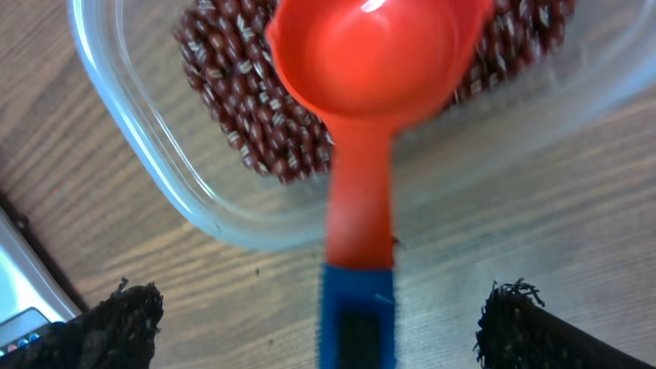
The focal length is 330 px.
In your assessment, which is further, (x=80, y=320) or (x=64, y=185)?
(x=64, y=185)

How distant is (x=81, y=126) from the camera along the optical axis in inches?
7.89

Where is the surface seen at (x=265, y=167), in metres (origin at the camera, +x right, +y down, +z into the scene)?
(-0.025, -0.006, 0.140)

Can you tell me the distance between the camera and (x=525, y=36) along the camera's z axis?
11.0 cm

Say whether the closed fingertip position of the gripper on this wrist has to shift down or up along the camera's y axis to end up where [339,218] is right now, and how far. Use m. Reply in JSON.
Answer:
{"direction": "up", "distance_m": 0.025}

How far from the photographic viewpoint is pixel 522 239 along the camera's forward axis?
164 mm

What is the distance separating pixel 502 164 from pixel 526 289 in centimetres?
6.8

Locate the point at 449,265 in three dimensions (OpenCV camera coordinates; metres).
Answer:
(0.066, 0.044, 0.175)

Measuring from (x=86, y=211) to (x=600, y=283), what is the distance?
299 millimetres

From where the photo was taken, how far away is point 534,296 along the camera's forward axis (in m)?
0.170

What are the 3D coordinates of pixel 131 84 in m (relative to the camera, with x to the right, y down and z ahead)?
(-0.109, -0.055, 0.186)

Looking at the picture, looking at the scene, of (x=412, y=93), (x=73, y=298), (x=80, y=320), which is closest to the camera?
(x=80, y=320)

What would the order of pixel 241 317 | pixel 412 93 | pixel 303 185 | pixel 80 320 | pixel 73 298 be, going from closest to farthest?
pixel 80 320 < pixel 412 93 < pixel 303 185 < pixel 241 317 < pixel 73 298

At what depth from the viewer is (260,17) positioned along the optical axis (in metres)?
0.129

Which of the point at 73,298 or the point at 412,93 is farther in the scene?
the point at 73,298

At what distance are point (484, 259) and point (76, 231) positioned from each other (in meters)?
0.257

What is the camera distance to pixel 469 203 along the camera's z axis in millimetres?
164

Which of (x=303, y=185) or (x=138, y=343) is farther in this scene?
(x=303, y=185)

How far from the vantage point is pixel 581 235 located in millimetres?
157

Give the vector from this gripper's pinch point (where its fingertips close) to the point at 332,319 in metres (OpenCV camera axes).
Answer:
(0.002, 0.003, -0.002)

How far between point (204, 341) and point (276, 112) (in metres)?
0.177

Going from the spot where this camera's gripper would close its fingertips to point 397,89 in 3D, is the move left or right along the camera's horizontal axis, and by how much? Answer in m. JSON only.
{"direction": "right", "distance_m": 0.024}

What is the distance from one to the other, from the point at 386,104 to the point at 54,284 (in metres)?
0.264

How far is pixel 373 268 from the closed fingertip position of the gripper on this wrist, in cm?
1.8

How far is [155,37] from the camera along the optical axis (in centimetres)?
17.5

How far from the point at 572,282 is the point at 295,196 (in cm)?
14.7

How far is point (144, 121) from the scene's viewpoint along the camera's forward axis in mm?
191
